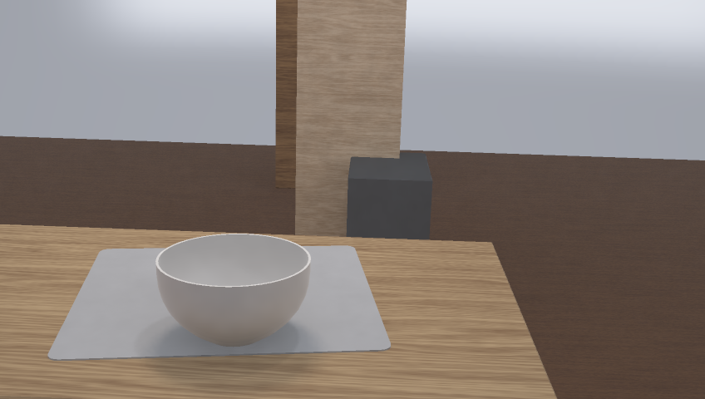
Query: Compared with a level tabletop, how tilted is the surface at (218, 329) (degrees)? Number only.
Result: 60
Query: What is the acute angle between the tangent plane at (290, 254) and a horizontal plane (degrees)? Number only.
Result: 86
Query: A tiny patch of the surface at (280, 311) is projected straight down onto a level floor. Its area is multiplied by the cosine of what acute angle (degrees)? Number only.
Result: 74
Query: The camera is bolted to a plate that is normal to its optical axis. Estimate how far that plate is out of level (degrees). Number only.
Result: 74
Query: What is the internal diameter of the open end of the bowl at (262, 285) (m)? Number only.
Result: 0.161
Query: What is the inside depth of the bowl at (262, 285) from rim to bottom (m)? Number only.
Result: 0.087
